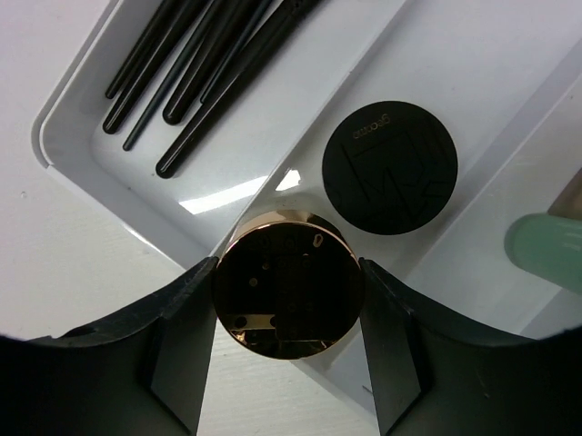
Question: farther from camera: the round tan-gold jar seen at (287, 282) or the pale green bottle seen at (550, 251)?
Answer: pale green bottle

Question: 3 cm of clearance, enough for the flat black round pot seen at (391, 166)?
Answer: No

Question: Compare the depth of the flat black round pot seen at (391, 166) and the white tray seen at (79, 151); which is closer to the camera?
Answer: flat black round pot

